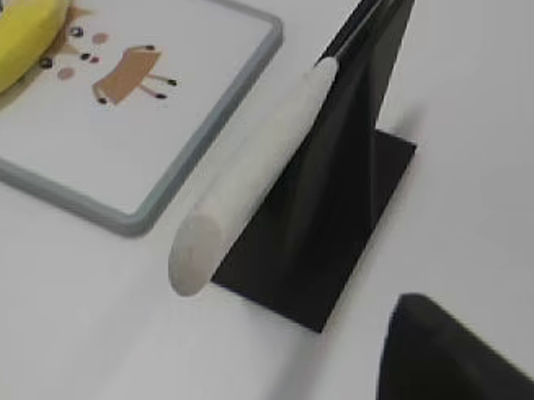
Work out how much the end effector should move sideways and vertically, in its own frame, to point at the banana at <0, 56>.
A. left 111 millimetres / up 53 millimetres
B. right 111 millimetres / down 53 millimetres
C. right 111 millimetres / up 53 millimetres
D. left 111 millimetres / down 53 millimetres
D
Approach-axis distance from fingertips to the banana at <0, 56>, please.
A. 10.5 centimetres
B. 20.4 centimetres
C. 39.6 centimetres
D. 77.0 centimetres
C
